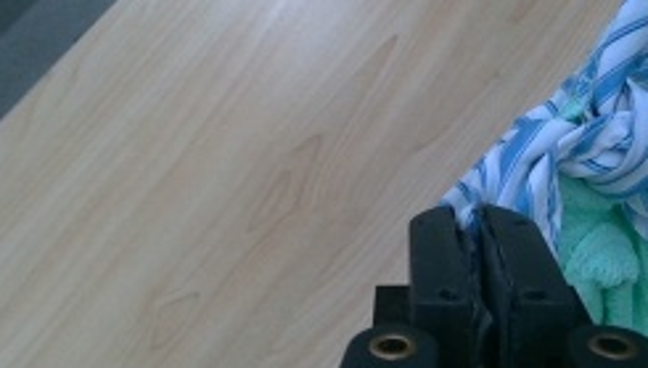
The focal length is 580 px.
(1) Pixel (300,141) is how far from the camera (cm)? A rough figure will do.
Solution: 30 cm
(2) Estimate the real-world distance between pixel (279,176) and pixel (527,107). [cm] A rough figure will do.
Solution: 13 cm
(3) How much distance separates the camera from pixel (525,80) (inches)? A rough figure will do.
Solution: 11 in
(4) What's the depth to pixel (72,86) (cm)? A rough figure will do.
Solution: 37 cm
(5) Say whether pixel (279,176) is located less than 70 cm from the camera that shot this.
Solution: yes
